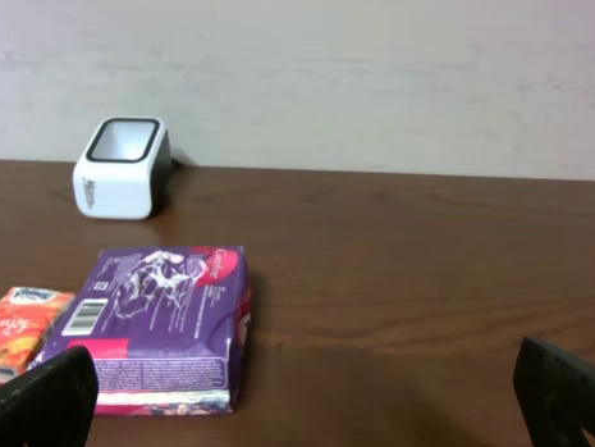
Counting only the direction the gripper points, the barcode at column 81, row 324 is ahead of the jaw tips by 0.137 m.
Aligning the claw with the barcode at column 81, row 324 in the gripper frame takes 0.137 m to the left and 0.091 m down.
